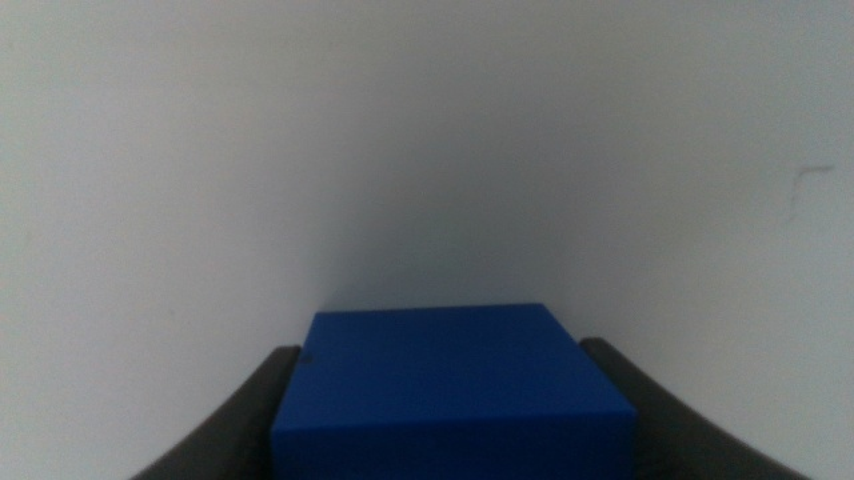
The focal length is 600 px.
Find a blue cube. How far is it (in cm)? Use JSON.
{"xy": [458, 392], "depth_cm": 9.7}
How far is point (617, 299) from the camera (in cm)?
13.6
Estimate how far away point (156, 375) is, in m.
0.13
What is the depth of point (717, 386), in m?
0.14
